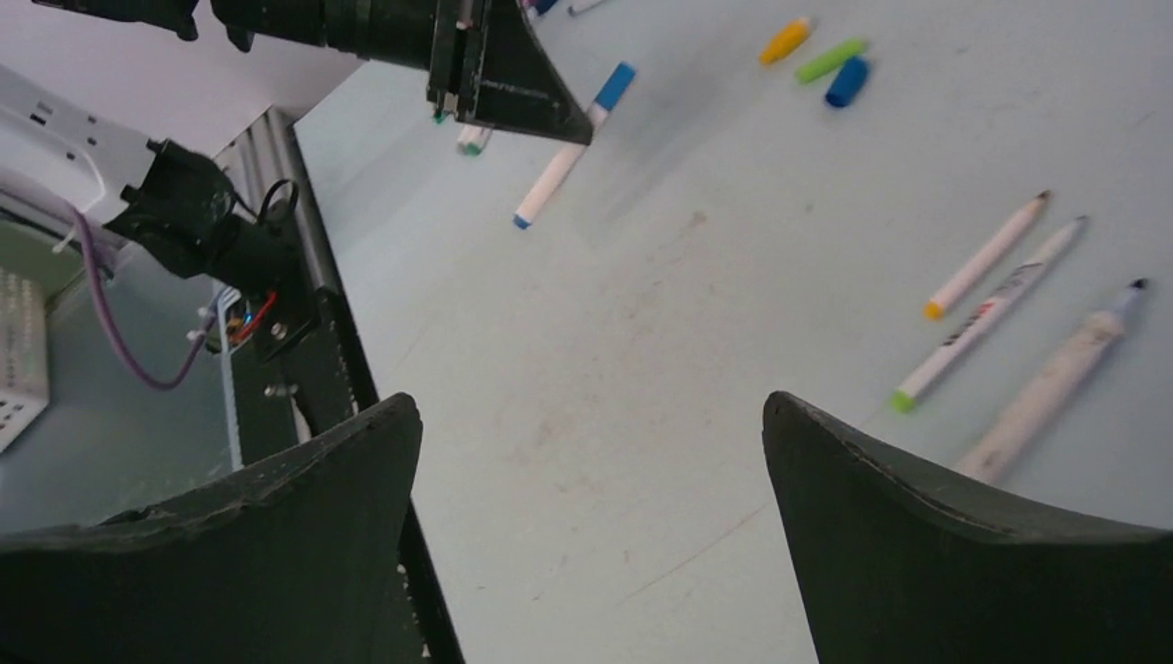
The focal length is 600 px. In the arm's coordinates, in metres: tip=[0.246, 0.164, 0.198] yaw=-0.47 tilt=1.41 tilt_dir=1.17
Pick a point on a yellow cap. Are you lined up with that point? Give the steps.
Yellow cap: pixel (787, 40)
Where the gripper would land if lowered straight down: (752, 534)
Error right in the picture ≈ 0.074 m
Error up in the picture ≈ 0.324 m
Picture right, in the arm's axes = (cos(yaw), sin(yaw)) = (cos(-0.47), sin(-0.47)) = (0.892, -0.453)
Picture up, in the arm's axes = (-sin(yaw), cos(yaw)) = (0.453, 0.892)
Move = error right × picture right + error up × picture up = 0.074 × (0.892, -0.453) + 0.324 × (0.453, 0.892) = (0.213, 0.255) m
Goal = tip + move = (0.246, 0.164) + (0.213, 0.255) = (0.459, 0.419) m
Length of the move = √(0.213² + 0.255²) = 0.332 m
Lined up (within 0.02 m)? 0.332 ≥ 0.02, so no
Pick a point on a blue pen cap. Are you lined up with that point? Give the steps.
Blue pen cap: pixel (848, 82)
Where the gripper would land if lowered straight down: (752, 534)
Error right in the picture ≈ 0.103 m
Error up in the picture ≈ 0.268 m
Picture right, in the arm's axes = (cos(yaw), sin(yaw)) = (cos(-0.47), sin(-0.47)) = (0.892, -0.453)
Picture up, in the arm's axes = (-sin(yaw), cos(yaw)) = (0.453, 0.892)
Move = error right × picture right + error up × picture up = 0.103 × (0.892, -0.453) + 0.268 × (0.453, 0.892) = (0.213, 0.192) m
Goal = tip + move = (0.246, 0.164) + (0.213, 0.192) = (0.459, 0.356) m
Length of the move = √(0.213² + 0.192²) = 0.287 m
Lined up (within 0.02 m)? 0.287 ≥ 0.02, so no
